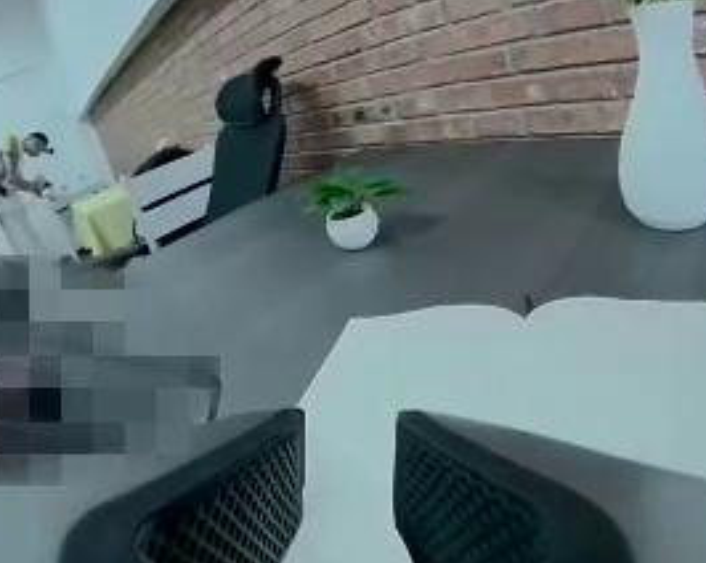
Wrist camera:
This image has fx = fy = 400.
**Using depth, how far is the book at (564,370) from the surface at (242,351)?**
27.0 centimeters

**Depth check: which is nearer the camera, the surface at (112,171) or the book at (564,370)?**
the book at (564,370)

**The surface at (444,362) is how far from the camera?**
27.6 centimeters

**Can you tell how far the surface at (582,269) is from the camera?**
32.3 centimeters

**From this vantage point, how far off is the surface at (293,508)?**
10.6 centimeters

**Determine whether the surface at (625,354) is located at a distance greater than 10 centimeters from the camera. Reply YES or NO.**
YES

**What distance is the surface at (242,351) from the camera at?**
37.2 centimeters

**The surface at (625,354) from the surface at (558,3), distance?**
59.8 centimeters

